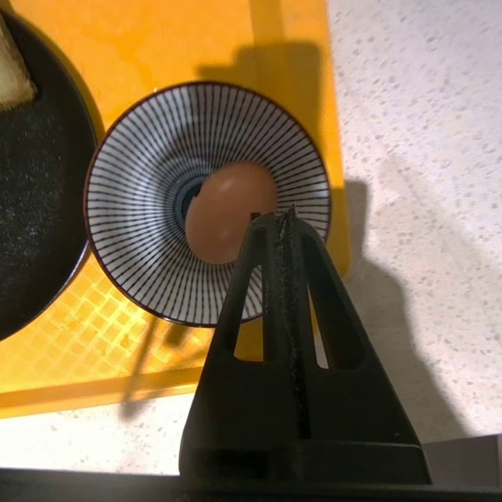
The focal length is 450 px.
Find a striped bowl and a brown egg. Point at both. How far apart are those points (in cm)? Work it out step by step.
Striped bowl: pixel (137, 208), depth ≈ 24.2 cm
Brown egg: pixel (228, 210), depth ≈ 22.9 cm
Gap across the image ≈ 4.9 cm
Depth gap = 24.2 − 22.9 = 1.3 cm
Straight-line distance = √(gap across the image² + depth gap²) = √(4.9² + 1.3²) = 5.1 cm
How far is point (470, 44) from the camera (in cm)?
27.5
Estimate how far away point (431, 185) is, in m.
0.283
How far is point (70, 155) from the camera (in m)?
0.249
